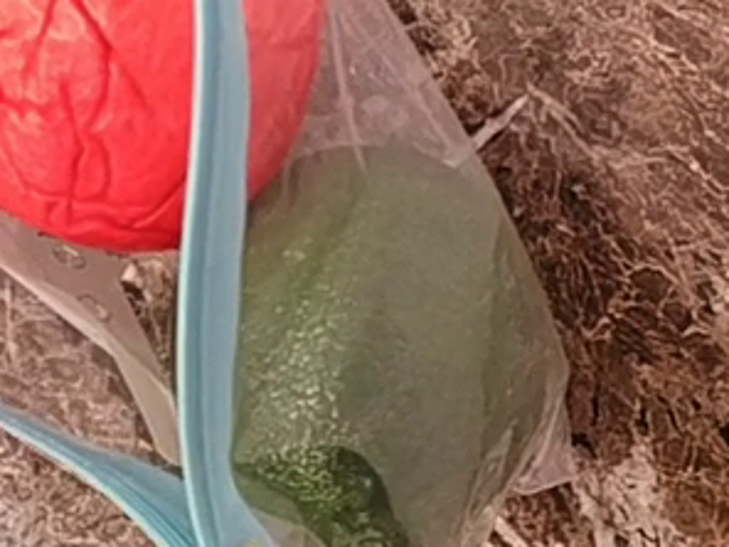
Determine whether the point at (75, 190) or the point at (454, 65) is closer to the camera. The point at (75, 190).
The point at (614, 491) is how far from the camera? 7.0 inches.
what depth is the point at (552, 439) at 7.2 inches.
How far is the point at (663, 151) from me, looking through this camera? 7.7 inches.
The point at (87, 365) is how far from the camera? 7.7 inches.
